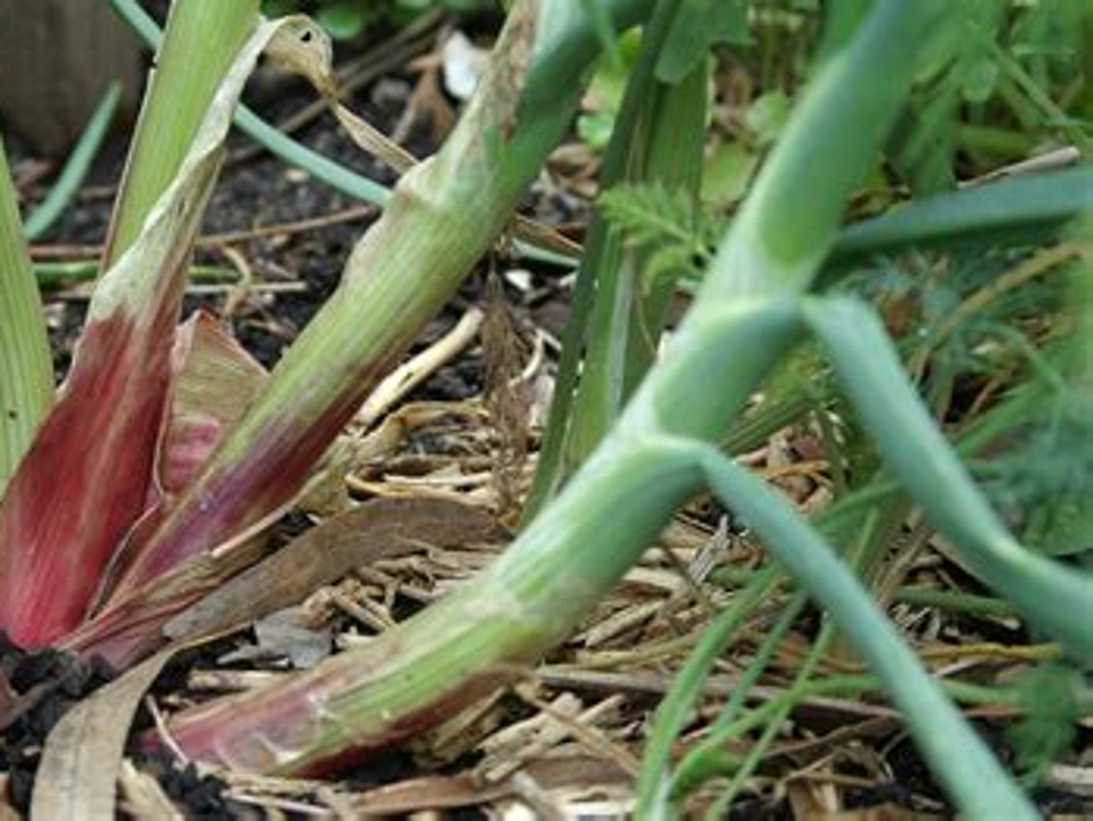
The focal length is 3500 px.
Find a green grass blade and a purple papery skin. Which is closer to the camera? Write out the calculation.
Green grass blade: at (73, 167), depth ≈ 80.0 cm
Purple papery skin: at (79, 484), depth ≈ 58.9 cm
Comparison: 58.9 < 80.0
Closer to the camera: purple papery skin
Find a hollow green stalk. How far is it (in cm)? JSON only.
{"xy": [668, 402], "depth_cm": 51.2}
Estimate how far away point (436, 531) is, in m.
0.608
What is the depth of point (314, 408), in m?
0.585
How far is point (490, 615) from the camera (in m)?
0.529
